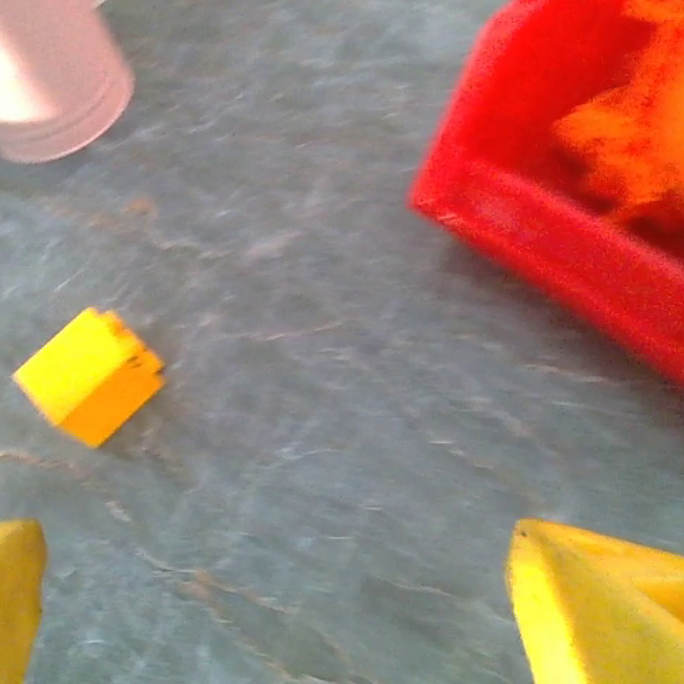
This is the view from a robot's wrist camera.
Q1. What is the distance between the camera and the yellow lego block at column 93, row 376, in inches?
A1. 8.1 inches.

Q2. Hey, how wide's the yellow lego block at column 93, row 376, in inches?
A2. 1.7 inches.

